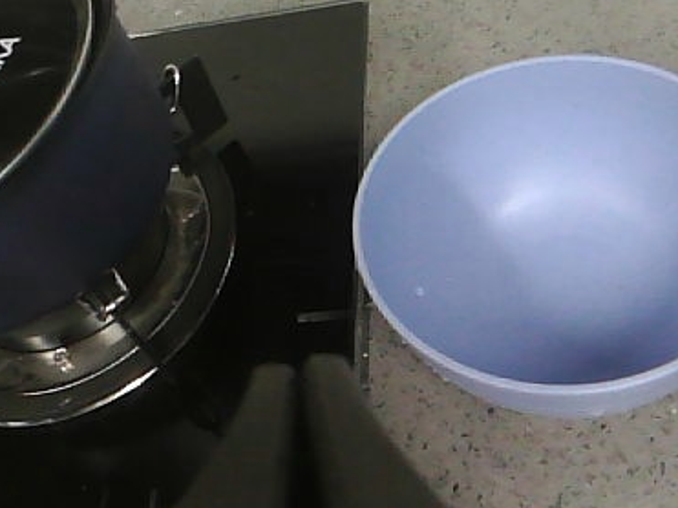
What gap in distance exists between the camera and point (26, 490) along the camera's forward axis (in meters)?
0.393

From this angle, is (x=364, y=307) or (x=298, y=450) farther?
(x=364, y=307)

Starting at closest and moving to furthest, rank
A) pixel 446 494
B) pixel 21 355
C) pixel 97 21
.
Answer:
pixel 97 21, pixel 446 494, pixel 21 355

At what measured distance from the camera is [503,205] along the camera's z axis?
39.8 cm

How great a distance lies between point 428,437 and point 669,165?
0.488 ft

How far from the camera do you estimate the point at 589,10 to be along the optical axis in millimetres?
474

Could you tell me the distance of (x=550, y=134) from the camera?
1.287 feet

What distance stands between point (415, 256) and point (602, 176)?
0.094 m

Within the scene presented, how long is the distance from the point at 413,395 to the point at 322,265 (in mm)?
77

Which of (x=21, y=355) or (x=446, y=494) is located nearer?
(x=446, y=494)

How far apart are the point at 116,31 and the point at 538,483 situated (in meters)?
0.235

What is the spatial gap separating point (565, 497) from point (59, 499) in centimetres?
20.7

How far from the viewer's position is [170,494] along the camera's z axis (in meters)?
0.377

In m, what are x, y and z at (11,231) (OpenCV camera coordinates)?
(-0.118, -0.008, 0.319)

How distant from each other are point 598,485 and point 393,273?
0.352 feet

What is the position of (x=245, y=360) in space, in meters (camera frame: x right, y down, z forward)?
(-0.042, 0.047, 0.403)

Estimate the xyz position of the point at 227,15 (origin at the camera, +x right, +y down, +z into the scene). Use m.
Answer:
(-0.069, -0.148, 0.544)

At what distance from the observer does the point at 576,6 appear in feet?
1.569

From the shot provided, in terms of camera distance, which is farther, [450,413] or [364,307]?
[364,307]

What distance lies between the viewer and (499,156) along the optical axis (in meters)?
0.391

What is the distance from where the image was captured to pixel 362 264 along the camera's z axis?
33.2cm

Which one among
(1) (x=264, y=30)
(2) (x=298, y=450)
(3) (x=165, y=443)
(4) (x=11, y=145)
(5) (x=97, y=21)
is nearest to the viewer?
(2) (x=298, y=450)

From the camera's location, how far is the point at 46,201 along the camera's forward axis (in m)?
0.321
